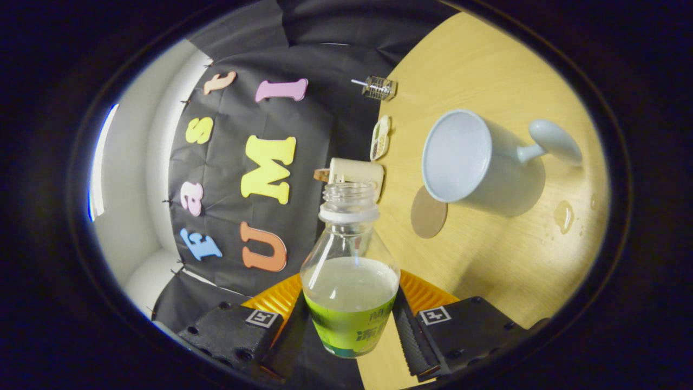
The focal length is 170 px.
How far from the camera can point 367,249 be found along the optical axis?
0.096 metres

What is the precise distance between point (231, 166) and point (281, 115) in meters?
0.409

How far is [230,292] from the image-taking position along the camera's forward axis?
0.768 meters

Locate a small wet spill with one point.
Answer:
(563,215)

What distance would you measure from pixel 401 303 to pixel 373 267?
0.121 feet

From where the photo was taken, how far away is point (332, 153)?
2.498 ft

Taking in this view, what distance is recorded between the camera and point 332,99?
2.289 ft

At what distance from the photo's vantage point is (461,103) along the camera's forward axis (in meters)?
0.205

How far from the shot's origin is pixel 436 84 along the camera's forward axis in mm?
276

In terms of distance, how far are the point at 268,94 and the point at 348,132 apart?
514 mm

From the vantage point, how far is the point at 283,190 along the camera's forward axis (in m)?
0.800

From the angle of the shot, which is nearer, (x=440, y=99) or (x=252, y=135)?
(x=440, y=99)

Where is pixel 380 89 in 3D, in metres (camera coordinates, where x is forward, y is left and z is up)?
(0.486, -0.103, 0.437)

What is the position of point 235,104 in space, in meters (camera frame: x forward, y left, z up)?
(0.672, 0.658, 0.618)

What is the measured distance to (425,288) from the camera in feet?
0.317

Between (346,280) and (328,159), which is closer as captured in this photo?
(346,280)

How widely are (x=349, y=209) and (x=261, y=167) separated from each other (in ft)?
2.726

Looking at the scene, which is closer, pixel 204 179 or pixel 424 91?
pixel 424 91
